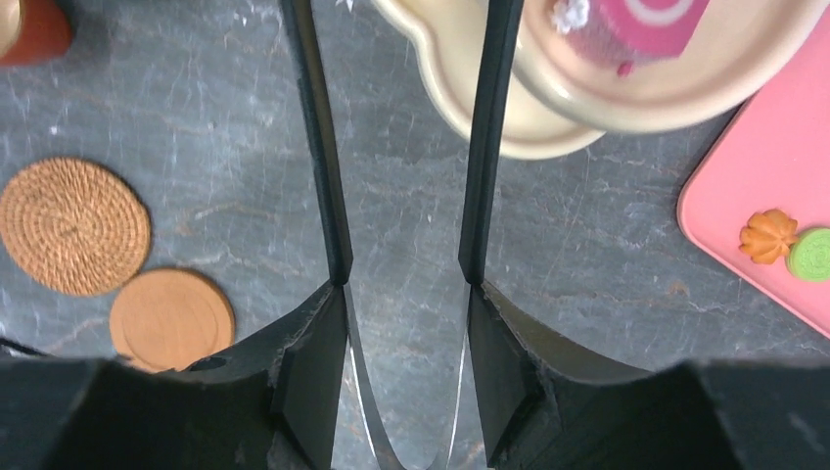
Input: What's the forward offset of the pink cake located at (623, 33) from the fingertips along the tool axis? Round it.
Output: Roughly 0.07 m.
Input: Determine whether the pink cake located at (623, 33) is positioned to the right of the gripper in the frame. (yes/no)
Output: yes
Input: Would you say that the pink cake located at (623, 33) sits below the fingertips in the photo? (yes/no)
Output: No.
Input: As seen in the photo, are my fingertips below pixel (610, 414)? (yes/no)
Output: No.
